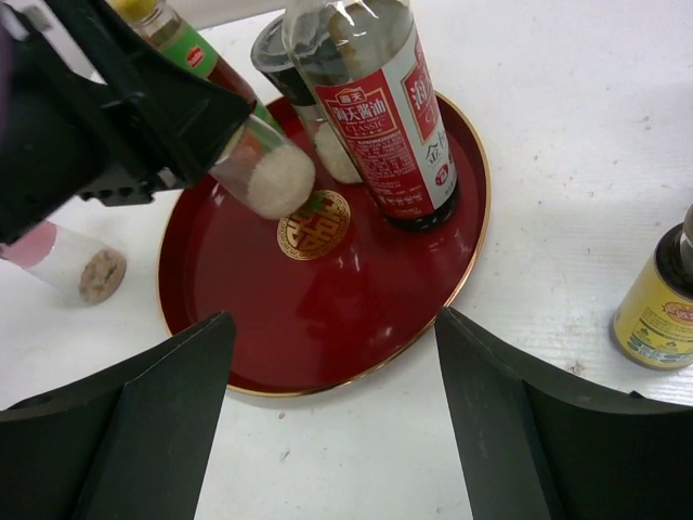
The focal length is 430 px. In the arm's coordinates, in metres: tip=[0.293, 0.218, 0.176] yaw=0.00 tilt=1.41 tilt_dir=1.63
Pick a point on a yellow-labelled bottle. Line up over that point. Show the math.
Yellow-labelled bottle: at (661, 309)
Where the gripper would land: (435, 405)
Offset right in the image: about 0.117 m
Offset up in the image: about 0.013 m
Image right, in the arm's axes = (cos(yaw), sin(yaw)) = (cos(0.00), sin(0.00)) = (1.000, 0.000)
Image up, in the arm's axes = (-sin(yaw), cos(yaw)) = (0.000, 1.000)
Move = offset right * image right + offset up * image up = 0.117 * (1.000, 0.000) + 0.013 * (0.000, 1.000) = (0.117, 0.013) m
Target = tip + move = (0.293, 0.218) + (0.117, 0.013) = (0.410, 0.231) m
Length of the move = sqrt(0.117^2 + 0.013^2) = 0.118 m
Lined up before the move (within 0.02 m)? 0.118 >= 0.02, so no
